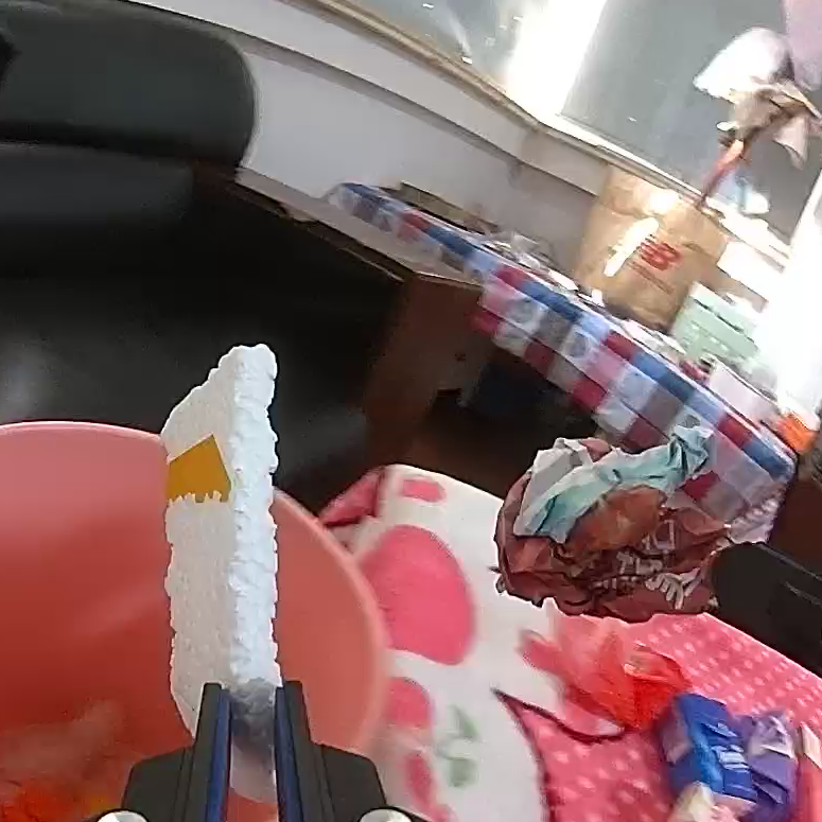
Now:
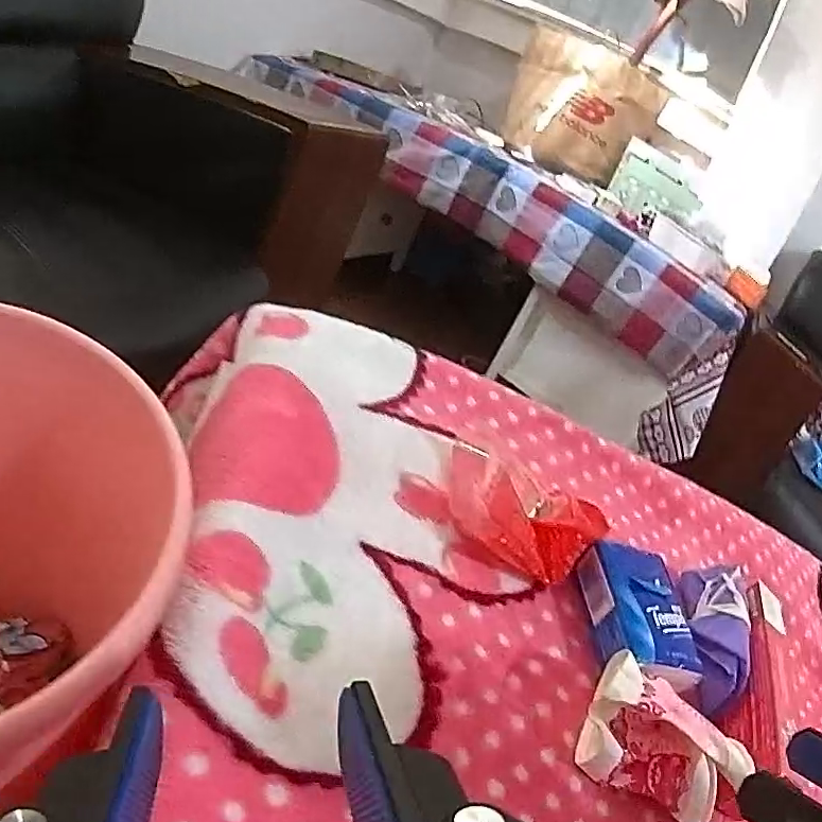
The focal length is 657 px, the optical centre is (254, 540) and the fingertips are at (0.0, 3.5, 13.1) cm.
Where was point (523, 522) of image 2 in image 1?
[623, 677]
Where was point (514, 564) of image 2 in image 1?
[611, 711]
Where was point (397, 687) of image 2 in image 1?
[527, 810]
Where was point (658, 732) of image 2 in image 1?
out of view
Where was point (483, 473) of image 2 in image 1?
[591, 634]
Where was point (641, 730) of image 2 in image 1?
out of view
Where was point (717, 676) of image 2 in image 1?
[767, 804]
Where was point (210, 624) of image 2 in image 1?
[394, 753]
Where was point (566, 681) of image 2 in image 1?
[649, 808]
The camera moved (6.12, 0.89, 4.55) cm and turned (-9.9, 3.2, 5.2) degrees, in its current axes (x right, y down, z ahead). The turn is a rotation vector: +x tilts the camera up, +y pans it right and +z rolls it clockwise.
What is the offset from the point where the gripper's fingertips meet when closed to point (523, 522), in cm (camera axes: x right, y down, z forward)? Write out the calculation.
Same point in image 1: (623, 677)
Lens distortion: too large to triangulate
Estimated depth ≈ 26.9 cm
Right of the camera ≈ 11.7 cm
Down from the camera ≈ -0.8 cm
From the fingertips = (right, down, depth) - fingertips = (11.7, -0.8, 26.9) - (0.0, 3.5, 13.1) = (11.7, -4.3, 13.8) cm
Between the fingers? no
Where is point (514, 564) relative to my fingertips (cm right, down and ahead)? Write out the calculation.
Same point in image 1: (611, 711)
Lens distortion: too large to triangulate
Estimated depth ≈ 28.5 cm
Right of the camera ≈ 12.0 cm
Down from the camera ≈ 1.1 cm
From the fingertips = (right, down, depth) - fingertips = (12.0, 1.1, 28.5) - (0.0, 3.5, 13.1) = (12.0, -2.4, 15.4) cm
Between the fingers? no
